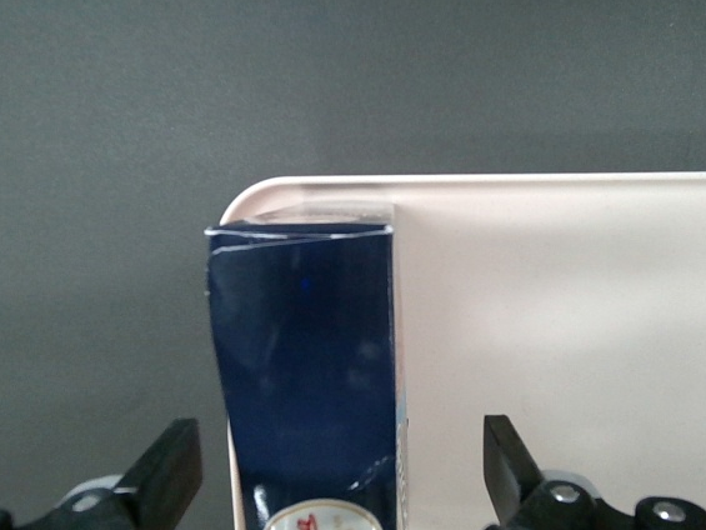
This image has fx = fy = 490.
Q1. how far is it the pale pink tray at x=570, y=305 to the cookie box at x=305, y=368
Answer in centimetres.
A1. It's about 14.1 centimetres.

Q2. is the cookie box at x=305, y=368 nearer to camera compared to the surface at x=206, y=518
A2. Yes.

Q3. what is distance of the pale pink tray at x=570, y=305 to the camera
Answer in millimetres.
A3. The depth is 223 millimetres.

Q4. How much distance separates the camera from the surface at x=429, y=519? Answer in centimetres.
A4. 24.7 centimetres, roughly.

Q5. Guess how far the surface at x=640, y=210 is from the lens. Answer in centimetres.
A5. Depth: 21.4 centimetres.

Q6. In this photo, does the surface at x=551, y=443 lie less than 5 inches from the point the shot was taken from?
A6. No.

